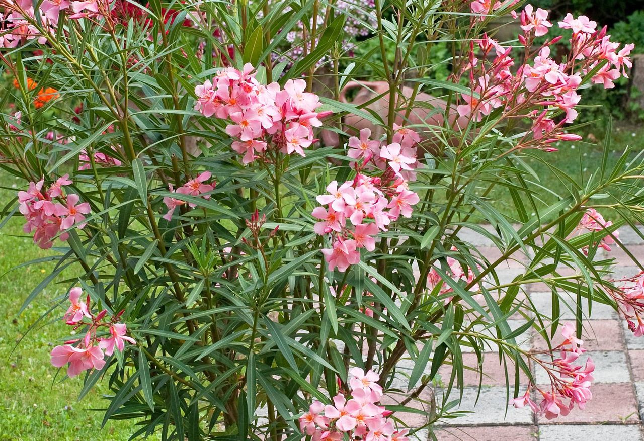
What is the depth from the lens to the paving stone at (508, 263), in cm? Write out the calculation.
Edge pixels: (481, 254), (528, 261)
Real span parallel to the image plane ~ 26.9 cm
Span in pixels = sqrt((528 - 481)**2 + (261 - 254)**2) = 48 px
Focal length ~ 790 px
Distance from the camera = focal length * real span / span in pixels = 790 * 26.9 / 48 = 442.7 cm
